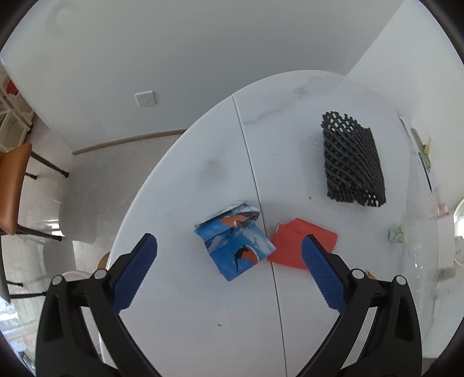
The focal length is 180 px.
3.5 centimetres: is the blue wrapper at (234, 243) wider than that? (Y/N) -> Y.
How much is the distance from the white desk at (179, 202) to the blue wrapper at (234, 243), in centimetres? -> About 6.6 centimetres apart.
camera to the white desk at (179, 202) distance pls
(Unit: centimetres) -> The camera is 16.9 centimetres from the white desk at (179, 202).
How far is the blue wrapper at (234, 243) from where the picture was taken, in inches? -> 5.7 inches.
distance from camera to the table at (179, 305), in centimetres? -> I'd estimate 13.9 centimetres.
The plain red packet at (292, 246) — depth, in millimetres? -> 162 millimetres.
